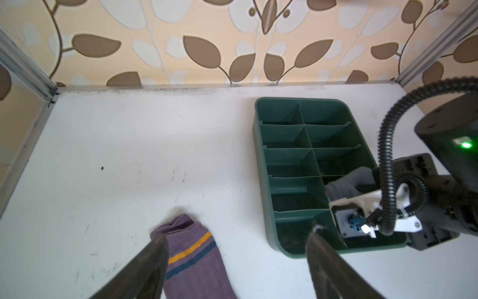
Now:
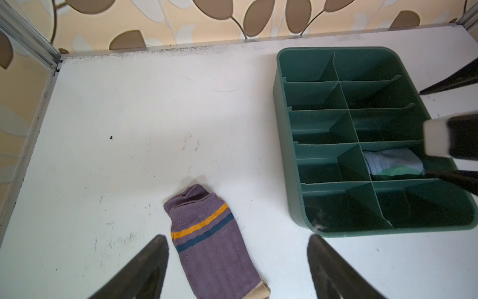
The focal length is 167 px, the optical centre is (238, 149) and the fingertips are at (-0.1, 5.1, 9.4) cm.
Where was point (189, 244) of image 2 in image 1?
[173, 273]
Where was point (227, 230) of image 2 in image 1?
[210, 258]
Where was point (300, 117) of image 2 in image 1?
[274, 153]
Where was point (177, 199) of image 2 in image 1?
[164, 228]
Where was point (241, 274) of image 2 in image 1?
out of view
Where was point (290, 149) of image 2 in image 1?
[266, 181]
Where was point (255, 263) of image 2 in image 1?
[234, 290]
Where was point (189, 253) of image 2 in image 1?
[172, 281]
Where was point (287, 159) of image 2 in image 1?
[263, 189]
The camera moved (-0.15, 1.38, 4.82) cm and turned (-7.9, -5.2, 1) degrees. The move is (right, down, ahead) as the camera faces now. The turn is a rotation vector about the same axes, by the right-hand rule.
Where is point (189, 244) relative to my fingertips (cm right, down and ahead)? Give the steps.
In image 1: (173, 273)
Lens distortion: small
Without the rotation = (173, 273) rotated by (7.9, 5.2, -1) degrees = (196, 238)
Parallax in x = 196 - 189 = 7 px, too small to triangulate
Depth: about 26.2 cm
Right of the camera: about -7.8 cm
Down from the camera: about 14.0 cm
Offset = (right, down, depth) - fingertips = (-7.8, 14.0, 26.2) - (-0.1, 5.1, 9.4) = (-7.7, 8.9, 16.8) cm
Between the fingers? no
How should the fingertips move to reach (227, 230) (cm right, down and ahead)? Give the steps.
In image 1: (210, 258)
Lens distortion: small
Without the rotation = (210, 258) rotated by (7.9, 5.2, -1) degrees = (228, 227)
Parallax in y = 227 - 230 = -3 px, too small to triangulate
Depth: about 27.2 cm
Right of the camera: about -1.8 cm
Down from the camera: about 12.4 cm
Offset = (right, down, depth) - fingertips = (-1.8, 12.4, 27.2) - (-0.1, 5.1, 9.4) = (-1.7, 7.3, 17.8) cm
Between the fingers? no
